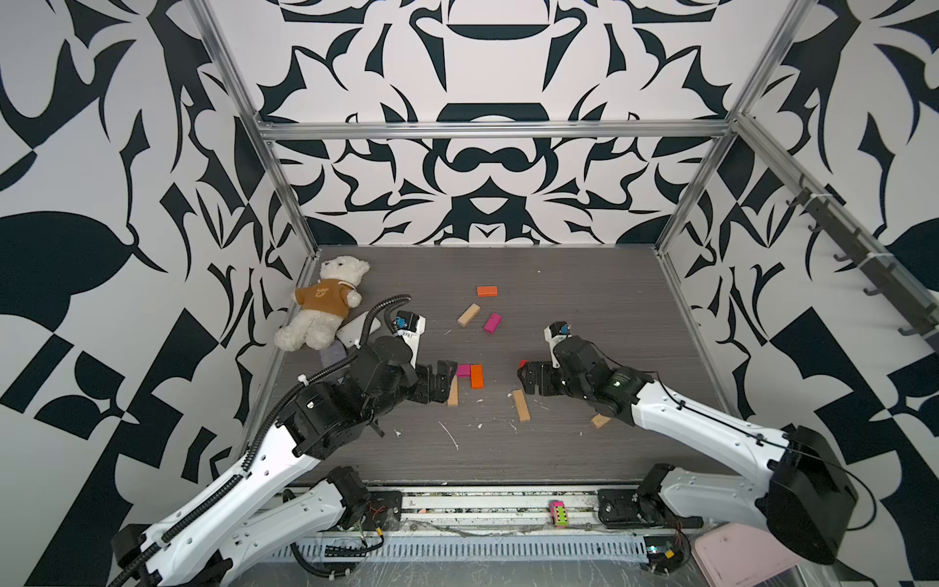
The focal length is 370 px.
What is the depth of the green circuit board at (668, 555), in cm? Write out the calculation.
Edge pixels: (647, 555), (689, 555)
Physical size ≈ 7.7 cm
Size in the image = 689 - 647 = 42 px
Depth = focal length * physical size / size in the image = 370 * 7.7 / 42 = 67.8 cm
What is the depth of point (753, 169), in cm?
88.8
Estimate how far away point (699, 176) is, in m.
1.050
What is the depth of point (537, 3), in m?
0.753
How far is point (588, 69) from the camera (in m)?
0.856
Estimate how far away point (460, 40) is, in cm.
79.8
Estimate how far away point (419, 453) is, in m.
0.837
